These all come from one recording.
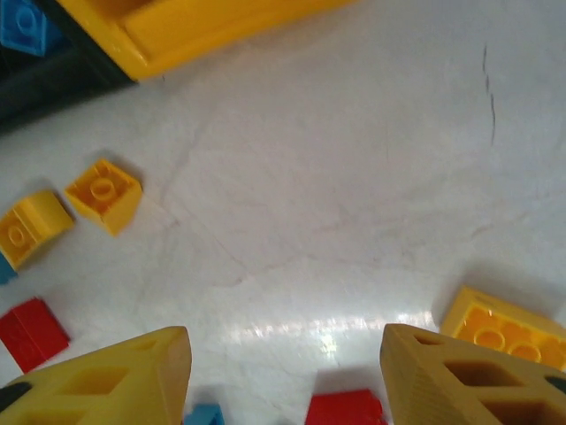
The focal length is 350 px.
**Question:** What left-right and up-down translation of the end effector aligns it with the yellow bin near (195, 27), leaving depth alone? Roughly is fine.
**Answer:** Left: 39 millimetres; up: 79 millimetres.

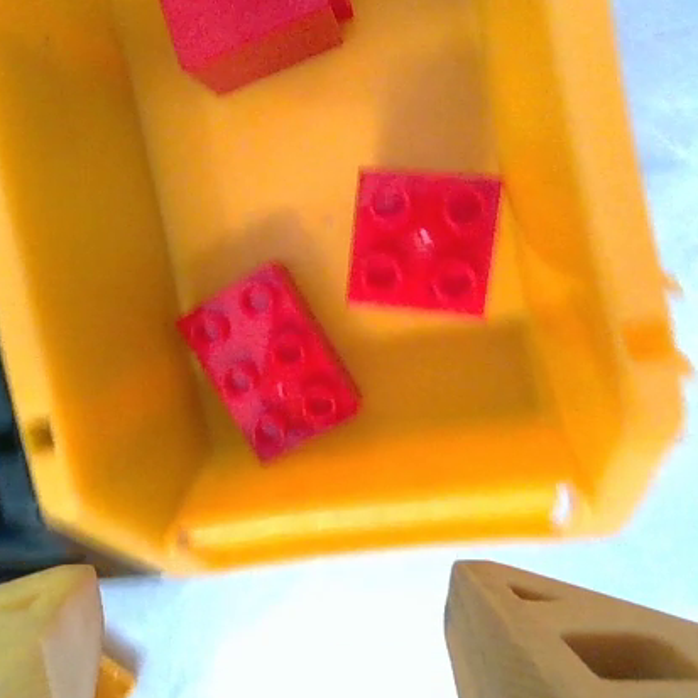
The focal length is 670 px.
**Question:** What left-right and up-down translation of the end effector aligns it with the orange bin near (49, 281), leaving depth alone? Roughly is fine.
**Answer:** Left: 47 millimetres; up: 23 millimetres.

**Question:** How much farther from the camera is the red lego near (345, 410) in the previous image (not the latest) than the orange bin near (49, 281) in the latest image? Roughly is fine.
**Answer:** 58 millimetres.

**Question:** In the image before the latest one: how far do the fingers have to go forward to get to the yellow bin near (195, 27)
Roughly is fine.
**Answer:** 107 millimetres.

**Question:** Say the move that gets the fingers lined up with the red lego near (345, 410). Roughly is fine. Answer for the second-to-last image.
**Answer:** Right: 37 millimetres; down: 119 millimetres.

